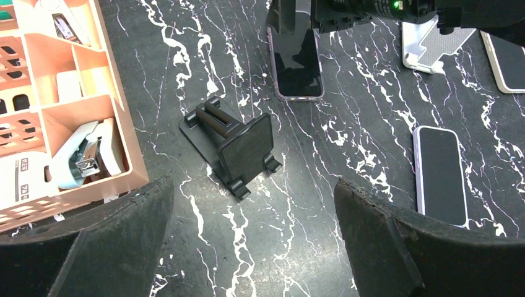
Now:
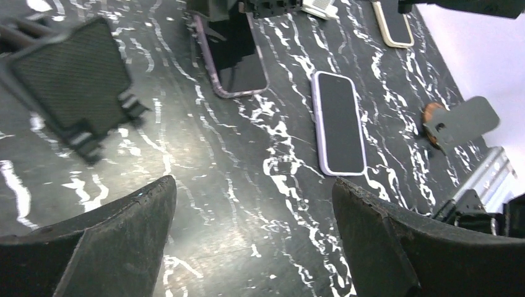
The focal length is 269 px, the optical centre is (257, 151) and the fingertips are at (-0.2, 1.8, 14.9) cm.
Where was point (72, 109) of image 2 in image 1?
[239, 169]
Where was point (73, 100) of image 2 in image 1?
[240, 164]
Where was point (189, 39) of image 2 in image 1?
[309, 104]
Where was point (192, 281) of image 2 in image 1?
out of view
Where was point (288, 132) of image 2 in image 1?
[388, 181]
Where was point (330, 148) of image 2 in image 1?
[428, 198]
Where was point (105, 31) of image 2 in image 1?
[267, 121]
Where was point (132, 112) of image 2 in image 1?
[268, 165]
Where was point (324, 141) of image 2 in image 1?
[422, 191]
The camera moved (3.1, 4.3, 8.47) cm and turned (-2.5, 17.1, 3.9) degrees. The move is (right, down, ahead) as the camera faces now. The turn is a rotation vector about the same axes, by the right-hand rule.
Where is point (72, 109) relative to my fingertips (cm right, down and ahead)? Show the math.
In image 1: (239, 169)
Lens distortion: small
With the camera's turn undone = (239, 169) rotated by (2.5, -17.1, -3.9) degrees = (155, 162)
Disparity in x = 155 − 72 = 83 px
Pixels from centre = 155 − 257 = -102 px
Depth = (focal length × move right − pixels from centre × move ahead) / disparity = (269 × 3.1 − (-102) × 8.47) / 83 = (833.9 − (-863.94)) / 83 = 1697.84 / 83 = 20.5 cm
Right of the camera ≈ -14.3 cm
Down from the camera ≈ -3.2 cm
From the fingertips = (right, down, depth) − fingertips = (-14.3, -3.2, 20.5) − (-0.2, 1.8, 14.9) = (-14.1, -5.0, 5.6) cm
Between the fingers? no
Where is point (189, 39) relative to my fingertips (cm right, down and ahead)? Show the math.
In image 1: (309, 104)
Lens distortion: small
With the camera's turn undone = (309, 104) rotated by (2.5, -17.1, -3.9) degrees = (224, 92)
Disparity in y = 92 − 39 = 53 px
Pixels from centre = 92 − 151 = -59 px
Depth = (focal length × move down − pixels from centre × move ahead) / disparity = (269 × 4.3 − (-59) × 8.47) / 53 = (1156.7 − (-499.73)) / 53 = 1656.43 / 53 = 31.3 cm
Right of the camera = (x − centre x) × depth / focal length = (189 − 257) × 31.3 / 269 = -7.9 cm
Down from the camera = (y − centre y) × depth / focal length = (39 − 151) × 31.3 / 269 = -13.0 cm
From the fingertips = (right, down, depth) − fingertips = (-7.9, -13.0, 31.3) − (-0.2, 1.8, 14.9) = (-7.7, -14.8, 16.4) cm
Between the fingers? no
